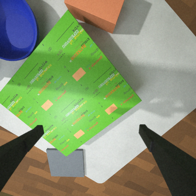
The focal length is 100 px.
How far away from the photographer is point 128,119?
250mm

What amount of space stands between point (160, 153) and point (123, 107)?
4.64 inches

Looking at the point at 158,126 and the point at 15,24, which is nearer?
the point at 15,24

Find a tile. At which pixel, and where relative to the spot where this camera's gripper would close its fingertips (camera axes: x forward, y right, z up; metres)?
[65, 163], offset (0.181, -0.084, -0.155)

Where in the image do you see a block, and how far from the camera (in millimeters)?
(96, 12), 145 millimeters

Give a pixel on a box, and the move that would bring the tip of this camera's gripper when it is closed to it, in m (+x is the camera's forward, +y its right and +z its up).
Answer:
[68, 88], offset (0.070, -0.045, 0.052)

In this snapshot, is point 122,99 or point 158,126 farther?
point 158,126

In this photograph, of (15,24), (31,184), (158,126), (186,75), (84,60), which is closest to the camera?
(84,60)

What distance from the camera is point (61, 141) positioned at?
21.8 centimetres

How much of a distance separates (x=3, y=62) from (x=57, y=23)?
160 millimetres

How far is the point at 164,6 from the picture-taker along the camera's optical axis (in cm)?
17.9

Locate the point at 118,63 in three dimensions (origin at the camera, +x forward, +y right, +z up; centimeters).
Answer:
(21.1, 4.3, 7.2)

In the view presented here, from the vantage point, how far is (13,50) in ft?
0.655

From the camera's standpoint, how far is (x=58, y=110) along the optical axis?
0.195m

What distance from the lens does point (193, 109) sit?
0.237 metres

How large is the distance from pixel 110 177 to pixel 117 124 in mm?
195

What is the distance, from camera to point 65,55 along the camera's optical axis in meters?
0.164

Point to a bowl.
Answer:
(17, 30)

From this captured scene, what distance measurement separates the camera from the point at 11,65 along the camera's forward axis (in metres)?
0.218

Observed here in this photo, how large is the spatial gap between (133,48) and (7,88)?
0.250 metres

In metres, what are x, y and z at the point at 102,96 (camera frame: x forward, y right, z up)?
(0.184, 0.009, 0.003)
